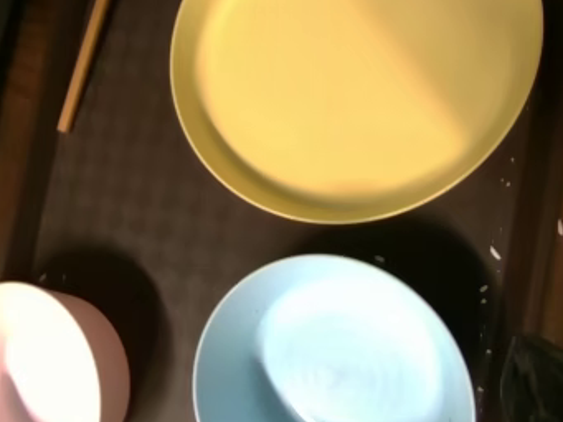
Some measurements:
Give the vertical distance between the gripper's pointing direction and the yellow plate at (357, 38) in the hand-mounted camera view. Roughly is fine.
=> Up 23 mm
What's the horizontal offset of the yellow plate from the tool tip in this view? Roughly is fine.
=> Right 64 mm
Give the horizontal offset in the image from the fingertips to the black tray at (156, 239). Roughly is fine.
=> Left 47 mm
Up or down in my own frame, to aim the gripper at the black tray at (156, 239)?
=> Down
